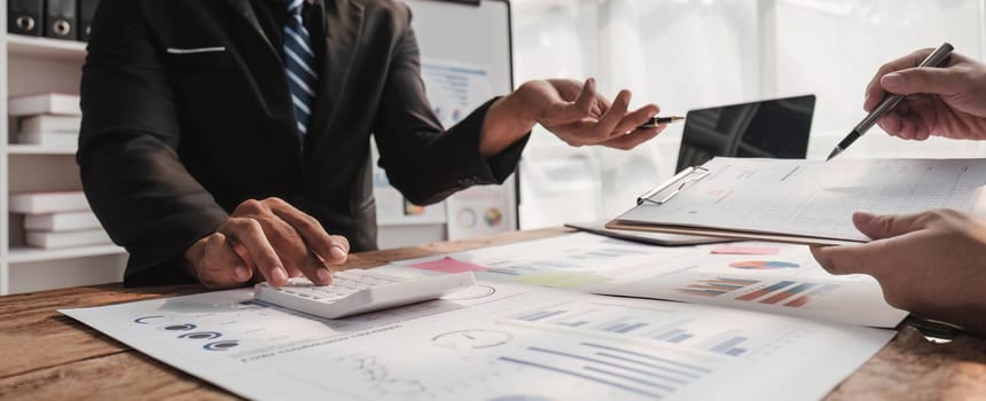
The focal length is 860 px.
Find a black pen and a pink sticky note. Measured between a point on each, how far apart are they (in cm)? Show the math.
Black pen: pixel (889, 102), depth ≈ 67.3 cm
Pink sticky note: pixel (448, 266), depth ≈ 70.9 cm
Gap in the image plane ≈ 37.0 cm
Depth gap = 70.9 − 67.3 = 3.6 cm
Distance = √(gap in the image plane² + depth gap²) = √(37.0² + 3.6²) = 37.2 cm
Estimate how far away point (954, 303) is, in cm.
45.7
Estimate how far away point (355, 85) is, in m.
1.004
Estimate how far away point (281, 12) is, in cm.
94.3
